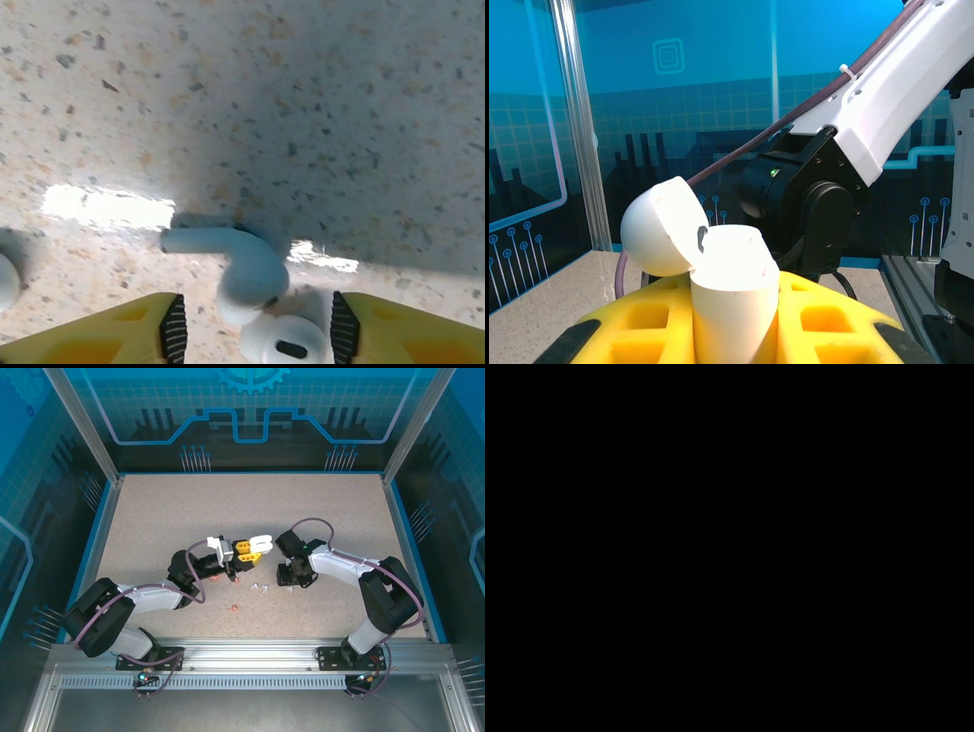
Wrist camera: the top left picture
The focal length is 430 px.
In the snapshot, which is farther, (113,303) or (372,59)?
(113,303)

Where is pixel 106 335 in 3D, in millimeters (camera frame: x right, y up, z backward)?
(-22, -25, -72)

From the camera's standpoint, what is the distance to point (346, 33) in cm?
8.9

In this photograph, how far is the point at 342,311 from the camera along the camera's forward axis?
0.284ft

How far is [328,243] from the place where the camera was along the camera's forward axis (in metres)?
0.107

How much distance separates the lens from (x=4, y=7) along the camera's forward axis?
0.321ft

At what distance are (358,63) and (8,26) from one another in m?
0.081

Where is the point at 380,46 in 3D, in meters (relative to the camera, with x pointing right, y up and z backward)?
(0.029, 0.029, -0.089)

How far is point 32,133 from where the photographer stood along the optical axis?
0.108 m

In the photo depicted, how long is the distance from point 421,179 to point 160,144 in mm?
62

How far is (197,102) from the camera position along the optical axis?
0.099 m

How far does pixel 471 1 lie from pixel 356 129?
0.113ft

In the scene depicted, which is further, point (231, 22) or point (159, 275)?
point (159, 275)

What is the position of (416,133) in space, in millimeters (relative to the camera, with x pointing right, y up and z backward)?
(38, 11, -94)

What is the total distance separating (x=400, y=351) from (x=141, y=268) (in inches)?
2.86

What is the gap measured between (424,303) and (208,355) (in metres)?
0.060

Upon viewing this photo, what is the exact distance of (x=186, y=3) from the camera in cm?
9.2

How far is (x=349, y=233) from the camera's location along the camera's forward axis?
106mm

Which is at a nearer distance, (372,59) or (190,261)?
(372,59)

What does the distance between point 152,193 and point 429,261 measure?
7.0 cm

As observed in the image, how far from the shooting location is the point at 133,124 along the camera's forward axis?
0.104 m
